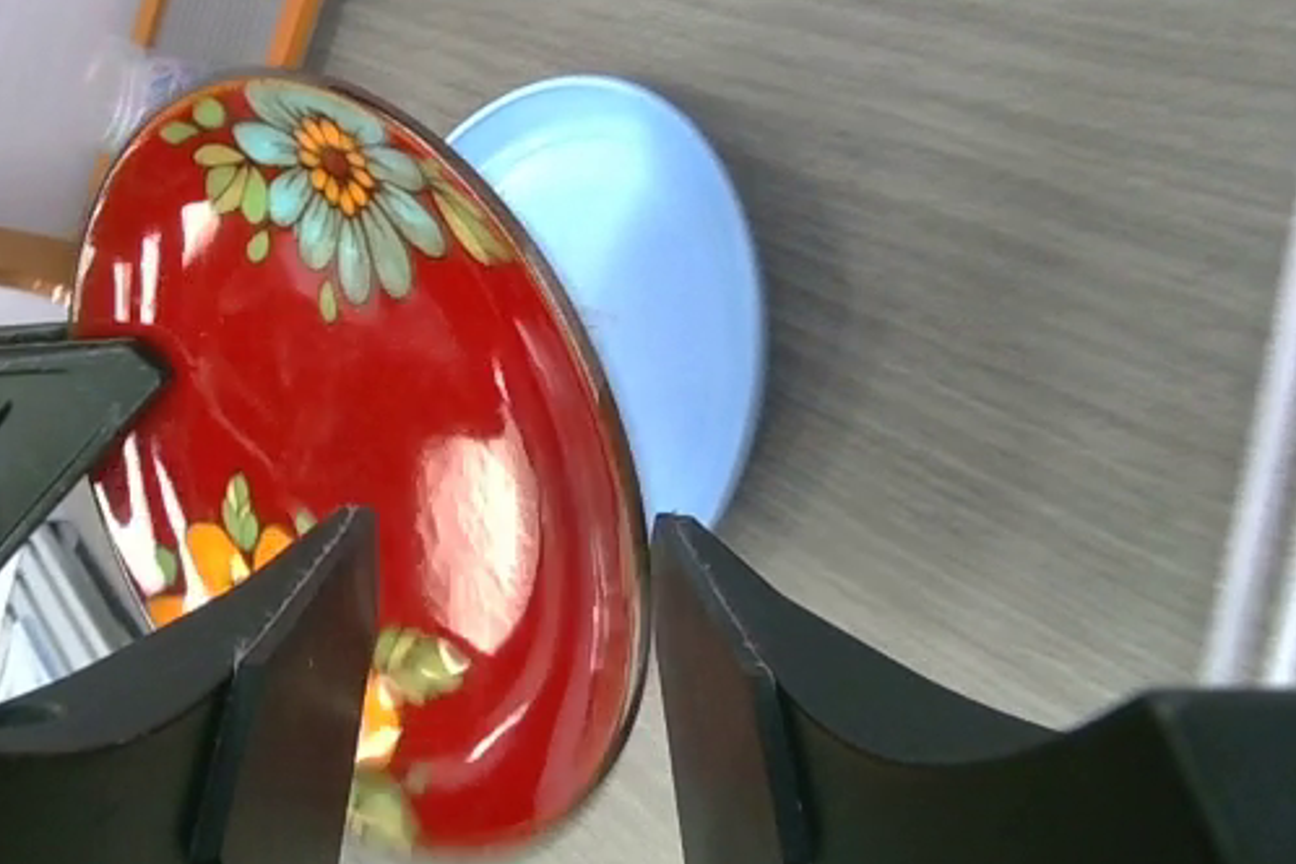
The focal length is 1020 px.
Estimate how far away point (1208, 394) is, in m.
0.238
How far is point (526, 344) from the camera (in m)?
0.155
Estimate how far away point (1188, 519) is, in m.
0.240
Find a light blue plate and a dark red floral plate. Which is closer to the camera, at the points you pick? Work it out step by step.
Light blue plate: pixel (597, 162), depth ≈ 36.6 cm
Dark red floral plate: pixel (373, 342), depth ≈ 18.6 cm
Comparison: 18.6 < 36.6
Closer: dark red floral plate
